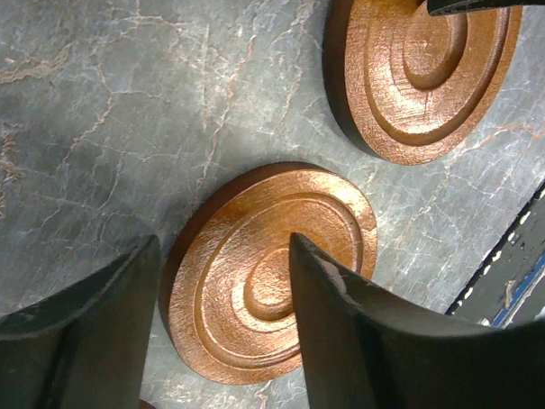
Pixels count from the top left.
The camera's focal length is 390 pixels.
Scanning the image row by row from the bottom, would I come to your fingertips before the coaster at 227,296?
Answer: No.
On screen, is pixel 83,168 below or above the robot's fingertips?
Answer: Above.
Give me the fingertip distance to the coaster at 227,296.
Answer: Approximately 3.1 centimeters.
